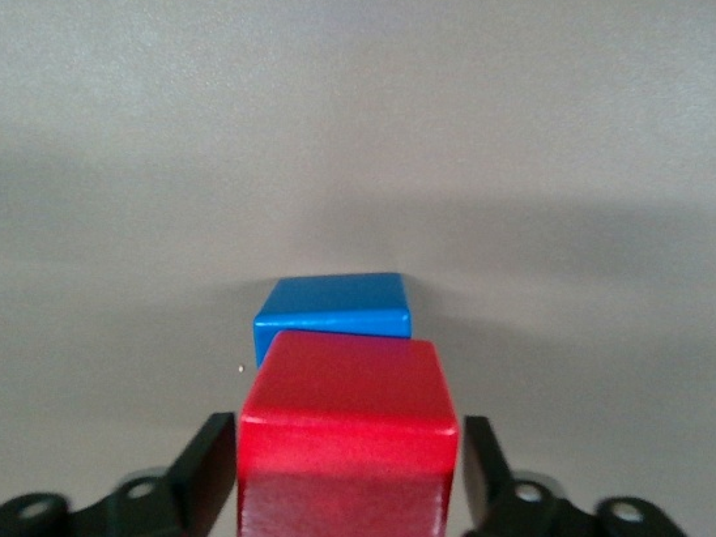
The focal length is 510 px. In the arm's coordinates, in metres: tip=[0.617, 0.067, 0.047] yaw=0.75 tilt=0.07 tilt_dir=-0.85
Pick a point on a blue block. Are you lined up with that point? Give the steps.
Blue block: pixel (350, 303)
Going straight down, the gripper lands at: (354, 438)
Offset right in the image ≈ -0.001 m
Offset up in the image ≈ 0.042 m
Image right, in the arm's axes = (cos(yaw), sin(yaw)) = (cos(0.75), sin(0.75)) = (0.732, 0.682)
Image up, in the arm's axes = (-sin(yaw), cos(yaw)) = (-0.682, 0.732)
Move = offset right × image right + offset up × image up = -0.001 × (0.732, 0.682) + 0.042 × (-0.682, 0.732) = (-0.029, 0.030) m
New position = tip + move = (0.617, 0.067) + (-0.029, 0.030) = (0.588, 0.097) m
Distance to move = √((-0.029)² + 0.030²) = 0.042 m
Lined up (within 0.02 m)? 0.042 ≥ 0.02, so no
